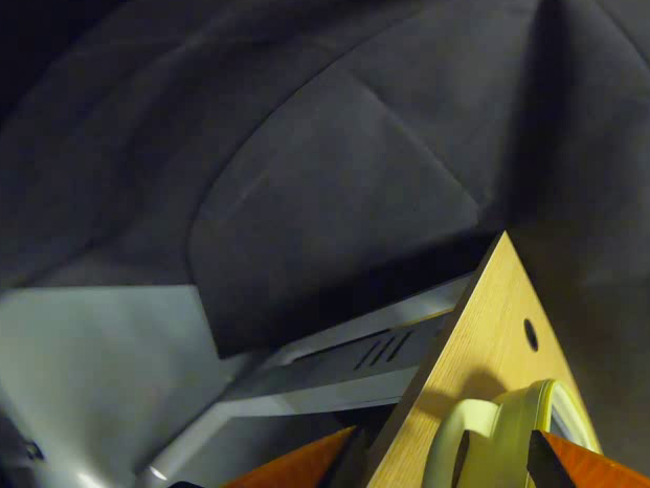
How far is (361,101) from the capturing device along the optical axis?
18.94 inches

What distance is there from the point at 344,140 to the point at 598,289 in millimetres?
516

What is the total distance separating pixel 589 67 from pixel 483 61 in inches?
6.07

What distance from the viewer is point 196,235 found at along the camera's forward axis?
707mm

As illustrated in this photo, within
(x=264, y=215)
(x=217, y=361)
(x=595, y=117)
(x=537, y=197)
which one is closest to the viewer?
(x=595, y=117)

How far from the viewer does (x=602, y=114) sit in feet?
1.062

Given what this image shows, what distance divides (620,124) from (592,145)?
0.196ft

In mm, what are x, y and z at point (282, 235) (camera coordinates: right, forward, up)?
(-83, 644, 21)

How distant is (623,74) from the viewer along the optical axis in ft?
0.896

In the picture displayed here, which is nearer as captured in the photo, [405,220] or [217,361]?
[405,220]

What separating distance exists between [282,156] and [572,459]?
0.575 meters

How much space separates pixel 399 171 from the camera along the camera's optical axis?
536 millimetres

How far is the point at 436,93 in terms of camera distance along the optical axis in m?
0.444

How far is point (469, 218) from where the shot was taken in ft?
1.804

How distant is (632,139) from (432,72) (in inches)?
12.28

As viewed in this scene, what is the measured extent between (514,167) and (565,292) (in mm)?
275

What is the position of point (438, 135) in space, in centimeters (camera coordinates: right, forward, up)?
(16.1, 48.5, 19.9)

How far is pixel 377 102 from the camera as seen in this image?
0.477 meters

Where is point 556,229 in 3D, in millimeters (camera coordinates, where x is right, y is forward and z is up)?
(370, 454, 41)

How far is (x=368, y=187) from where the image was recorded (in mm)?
562

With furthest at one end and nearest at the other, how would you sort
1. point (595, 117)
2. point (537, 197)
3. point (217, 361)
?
point (217, 361) → point (537, 197) → point (595, 117)

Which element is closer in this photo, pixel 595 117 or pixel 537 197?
pixel 595 117
